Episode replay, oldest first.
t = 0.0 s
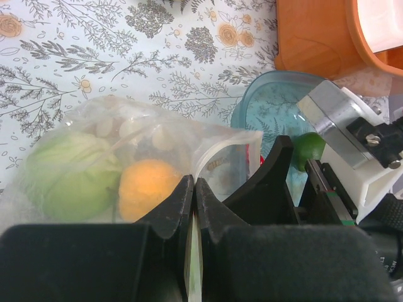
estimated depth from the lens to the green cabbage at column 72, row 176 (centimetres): 24
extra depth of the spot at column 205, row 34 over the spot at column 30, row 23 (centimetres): 11
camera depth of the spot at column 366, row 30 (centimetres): 46
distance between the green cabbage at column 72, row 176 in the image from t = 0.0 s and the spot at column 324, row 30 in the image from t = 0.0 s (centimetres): 39
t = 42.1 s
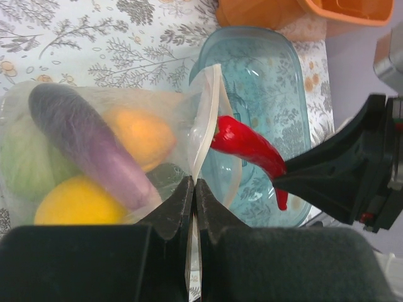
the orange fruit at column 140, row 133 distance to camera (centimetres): 25
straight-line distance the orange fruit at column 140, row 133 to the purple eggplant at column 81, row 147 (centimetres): 6
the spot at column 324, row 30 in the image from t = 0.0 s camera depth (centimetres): 36
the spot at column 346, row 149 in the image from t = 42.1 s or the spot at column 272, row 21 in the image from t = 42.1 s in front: spot at column 346, row 149 in the image from t = 42.1 s
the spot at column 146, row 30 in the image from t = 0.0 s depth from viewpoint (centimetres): 37
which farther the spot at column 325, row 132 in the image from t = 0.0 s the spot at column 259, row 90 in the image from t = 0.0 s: spot at column 259, row 90 in the image from t = 0.0 s
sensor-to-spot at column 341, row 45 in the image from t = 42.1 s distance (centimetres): 69
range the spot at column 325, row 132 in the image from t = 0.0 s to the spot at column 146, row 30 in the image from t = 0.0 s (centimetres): 31
